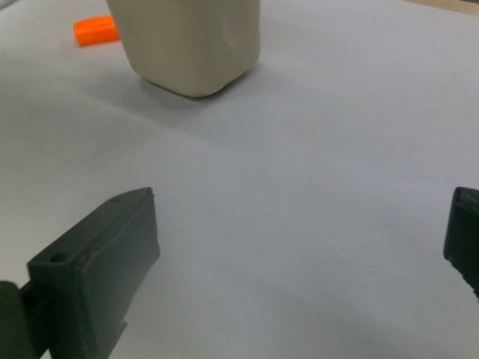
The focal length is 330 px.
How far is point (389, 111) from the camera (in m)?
0.223
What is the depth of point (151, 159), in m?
0.193
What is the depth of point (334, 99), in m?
0.232
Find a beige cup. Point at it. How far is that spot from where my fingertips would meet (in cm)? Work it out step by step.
Where the fingertips would meet: pixel (297, 198), depth ≈ 11.2 cm
Beige cup: pixel (189, 39), depth ≈ 19.5 cm
Forward = object depth - fingertip depth = 19.5 - 11.2 = 8.3 cm
Right of the fingertips ≈ -5.8 cm
Down from the fingertips ≈ -9.0 cm
Distance = sqrt(forward^2 + right^2 + down^2) = sqrt(8.3^2 + (-5.8)^2 + (-9.0)^2) = 13.5 cm
